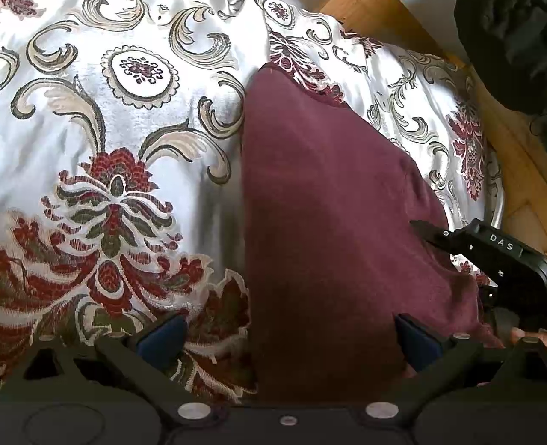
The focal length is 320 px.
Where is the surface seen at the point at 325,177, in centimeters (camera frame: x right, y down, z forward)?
(3.2, -2.8, 19.7)

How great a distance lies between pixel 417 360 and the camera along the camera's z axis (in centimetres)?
10.7

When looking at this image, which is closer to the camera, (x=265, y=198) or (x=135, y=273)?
(x=135, y=273)

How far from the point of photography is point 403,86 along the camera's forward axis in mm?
420

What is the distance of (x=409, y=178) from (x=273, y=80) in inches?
6.00

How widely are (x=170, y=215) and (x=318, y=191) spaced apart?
85 millimetres

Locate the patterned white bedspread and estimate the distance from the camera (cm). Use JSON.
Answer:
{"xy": [72, 160], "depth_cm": 14.4}

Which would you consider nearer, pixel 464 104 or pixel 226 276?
pixel 226 276

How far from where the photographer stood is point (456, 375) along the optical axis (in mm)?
67

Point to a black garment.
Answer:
(542, 32)

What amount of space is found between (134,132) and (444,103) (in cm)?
45.3

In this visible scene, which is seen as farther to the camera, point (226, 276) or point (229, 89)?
point (229, 89)

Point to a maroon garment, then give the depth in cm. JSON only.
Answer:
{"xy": [328, 220], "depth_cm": 17.1}

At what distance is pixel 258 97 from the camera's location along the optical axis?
0.240 m

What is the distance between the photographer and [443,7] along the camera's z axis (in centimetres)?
50.2

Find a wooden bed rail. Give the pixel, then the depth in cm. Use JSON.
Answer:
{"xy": [542, 186], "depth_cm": 42.5}

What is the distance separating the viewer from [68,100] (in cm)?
15.5

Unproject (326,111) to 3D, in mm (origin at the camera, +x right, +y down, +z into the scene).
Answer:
(46, -98, 269)

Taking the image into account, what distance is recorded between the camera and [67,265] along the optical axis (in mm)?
120

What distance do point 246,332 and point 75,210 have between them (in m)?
0.105

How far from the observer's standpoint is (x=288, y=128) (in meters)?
0.218
